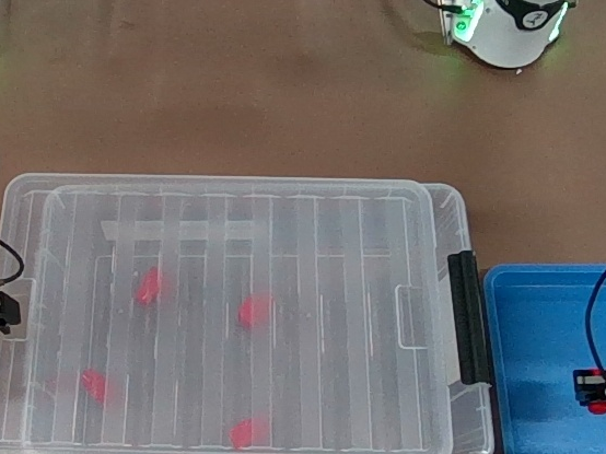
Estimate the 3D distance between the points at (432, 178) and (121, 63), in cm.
58.0
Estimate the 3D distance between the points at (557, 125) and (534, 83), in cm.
8.9
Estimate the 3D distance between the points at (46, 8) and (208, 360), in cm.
81.6
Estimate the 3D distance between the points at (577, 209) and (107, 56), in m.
0.850
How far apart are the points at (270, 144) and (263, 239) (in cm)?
32.1
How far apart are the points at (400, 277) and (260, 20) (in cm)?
62.3
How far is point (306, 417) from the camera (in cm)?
88.9
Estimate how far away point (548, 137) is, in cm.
123.5
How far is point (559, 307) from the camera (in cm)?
112.7
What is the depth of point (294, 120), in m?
1.259
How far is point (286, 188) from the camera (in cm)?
100.1
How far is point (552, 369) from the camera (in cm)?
109.0
